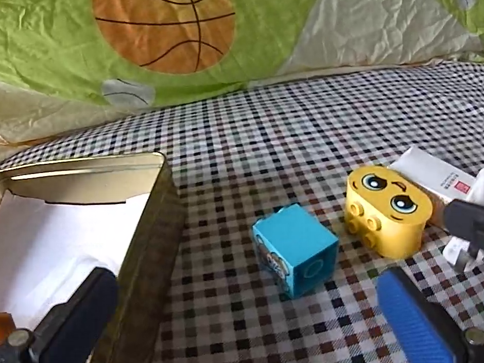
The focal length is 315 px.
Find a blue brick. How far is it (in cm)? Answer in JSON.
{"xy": [297, 248], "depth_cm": 15.8}
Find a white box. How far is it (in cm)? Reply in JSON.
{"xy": [436, 173], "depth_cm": 19.7}
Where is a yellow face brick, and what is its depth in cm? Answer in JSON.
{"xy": [390, 209], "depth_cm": 17.1}
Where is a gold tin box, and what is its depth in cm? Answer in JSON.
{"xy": [147, 219], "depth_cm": 16.4}
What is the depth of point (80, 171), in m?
0.228
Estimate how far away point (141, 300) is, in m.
0.143
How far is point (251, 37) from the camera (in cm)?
34.8
